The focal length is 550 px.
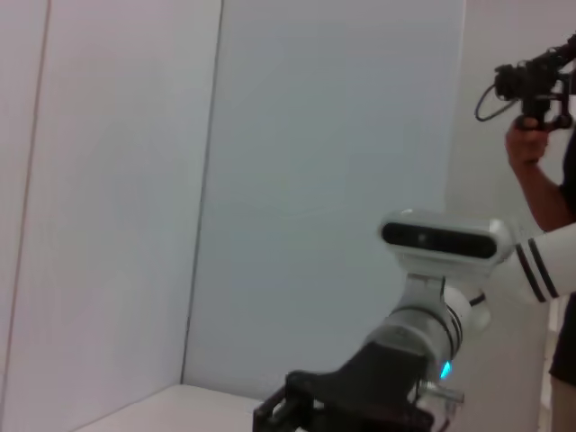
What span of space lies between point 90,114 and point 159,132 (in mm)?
145

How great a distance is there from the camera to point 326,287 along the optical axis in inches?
33.00

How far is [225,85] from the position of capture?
2.871ft

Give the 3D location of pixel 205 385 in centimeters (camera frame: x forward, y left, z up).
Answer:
(88.7, 12.3, -27.0)

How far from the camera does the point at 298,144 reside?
2.787 feet

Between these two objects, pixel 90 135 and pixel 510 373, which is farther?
pixel 510 373

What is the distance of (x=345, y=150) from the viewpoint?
831 millimetres

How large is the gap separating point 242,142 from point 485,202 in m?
1.03

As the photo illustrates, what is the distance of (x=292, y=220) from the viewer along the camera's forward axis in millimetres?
852

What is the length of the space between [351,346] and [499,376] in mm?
880

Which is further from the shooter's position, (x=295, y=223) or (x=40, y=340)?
(x=295, y=223)

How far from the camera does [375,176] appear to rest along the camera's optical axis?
32.26 inches

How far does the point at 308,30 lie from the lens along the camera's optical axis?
2.769 feet

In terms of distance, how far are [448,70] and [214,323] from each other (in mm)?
527

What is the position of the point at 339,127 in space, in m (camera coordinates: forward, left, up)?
(0.833, -0.088, 0.139)

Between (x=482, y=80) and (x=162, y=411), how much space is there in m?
1.37

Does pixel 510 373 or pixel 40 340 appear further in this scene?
pixel 510 373

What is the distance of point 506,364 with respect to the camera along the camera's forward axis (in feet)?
4.95

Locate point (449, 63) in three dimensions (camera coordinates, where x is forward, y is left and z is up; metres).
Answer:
(0.799, -0.242, 0.225)

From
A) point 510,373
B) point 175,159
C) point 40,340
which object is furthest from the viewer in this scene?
point 510,373

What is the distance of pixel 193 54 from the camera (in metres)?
0.80

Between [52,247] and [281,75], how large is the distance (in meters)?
0.44

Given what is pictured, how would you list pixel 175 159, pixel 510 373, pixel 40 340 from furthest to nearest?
pixel 510 373, pixel 175 159, pixel 40 340
